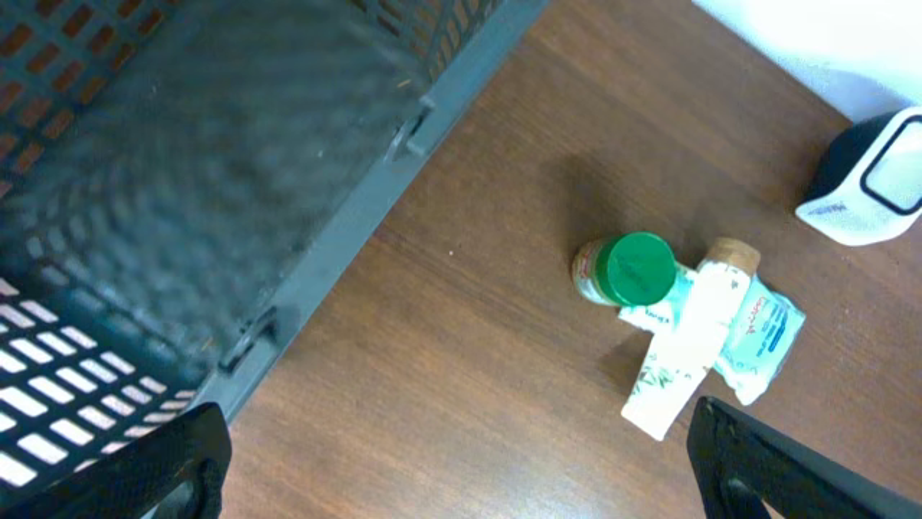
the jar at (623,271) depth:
40.5 centimeters
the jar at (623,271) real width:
6.1 centimeters
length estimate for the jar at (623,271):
9.5 centimeters
